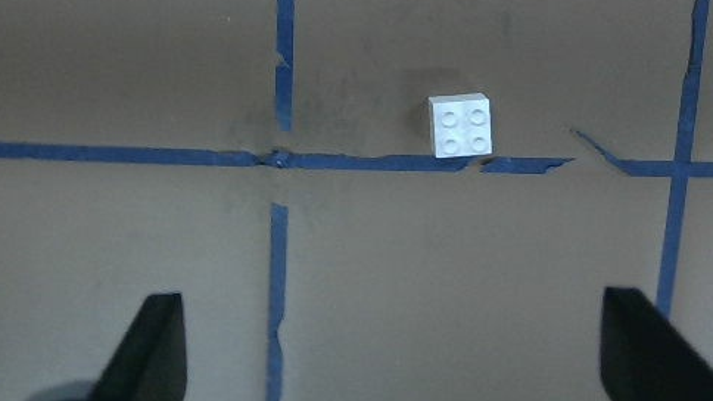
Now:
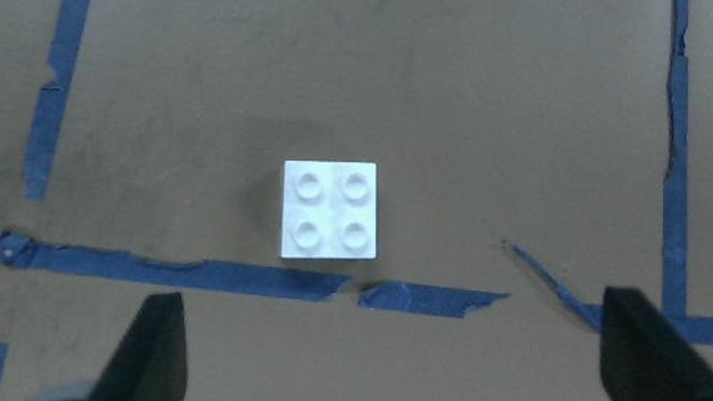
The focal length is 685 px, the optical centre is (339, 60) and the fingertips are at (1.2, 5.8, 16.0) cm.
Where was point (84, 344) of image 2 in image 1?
[328, 203]
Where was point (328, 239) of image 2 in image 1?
[463, 146]
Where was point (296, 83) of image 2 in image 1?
[432, 44]
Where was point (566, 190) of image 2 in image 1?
[614, 93]
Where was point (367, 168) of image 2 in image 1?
[484, 104]
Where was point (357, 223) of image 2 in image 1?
[479, 136]
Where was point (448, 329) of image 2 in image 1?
[536, 181]
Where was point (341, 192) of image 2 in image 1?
[468, 119]
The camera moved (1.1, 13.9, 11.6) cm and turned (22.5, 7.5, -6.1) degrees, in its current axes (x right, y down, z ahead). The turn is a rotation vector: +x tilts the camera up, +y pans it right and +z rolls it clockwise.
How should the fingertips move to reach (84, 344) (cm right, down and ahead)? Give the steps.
In image 1: (328, 203)
Lens distortion: small
Without the rotation = (328, 203) rotated by (-22.5, -7.5, 6.1) degrees = (191, 524)
Parallax in y = 524 − 344 = 180 px
Pixels from centre = 524 − 60 = 464 px
Depth = (focal length × move down − pixels from centre × move ahead) ÷ parallax = (685 × 13.9 − 464 × 11.6) ÷ 180 = (9521.5 − 5382.4) ÷ 180 = 4139.1 ÷ 180 = 23.0 cm
Right of the camera = (x − centre x) × depth ÷ focal length = (84 − 339) × 23.0 ÷ 685 = -8.6 cm
Down from the camera = (y − centre y) × depth ÷ focal length = (344 − 60) × 23.0 ÷ 685 = 9.5 cm
Offset = (right, down, depth) − fingertips = (-8.6, 9.5, 23.0) − (1.2, 5.8, 16.0) = (-9.8, 3.7, 7.0) cm
Between the fingers? no
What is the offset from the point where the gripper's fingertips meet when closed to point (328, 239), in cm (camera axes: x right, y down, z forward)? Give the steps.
In image 1: (463, 146)
Lens distortion: small
Without the rotation = (463, 146) rotated by (-22.5, -7.5, 6.1) degrees = (355, 456)
Parallax in y = 456 − 239 = 217 px
Pixels from centre = 456 − 60 = 396 px
Depth = (focal length × move down − pixels from centre × move ahead) ÷ parallax = (685 × 13.9 − 396 × 11.6) ÷ 217 = (9521.5 − 4593.6) ÷ 217 = 4927.9 ÷ 217 = 22.7 cm
Right of the camera = (x − centre x) × depth ÷ focal length = (328 − 339) × 22.7 ÷ 685 = -0.4 cm
Down from the camera = (y − centre y) × depth ÷ focal length = (239 − 60) × 22.7 ÷ 685 = 5.9 cm
Offset = (right, down, depth) − fingertips = (-0.4, 5.9, 22.7) − (1.2, 5.8, 16.0) = (-1.6, 0.1, 6.7) cm
Between the fingers? no
